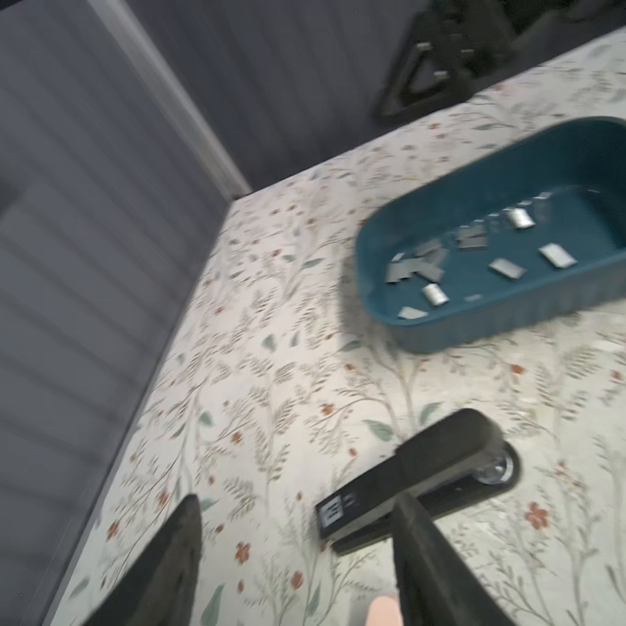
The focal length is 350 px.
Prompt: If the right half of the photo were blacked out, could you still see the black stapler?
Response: no

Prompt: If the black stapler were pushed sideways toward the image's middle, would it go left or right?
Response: left

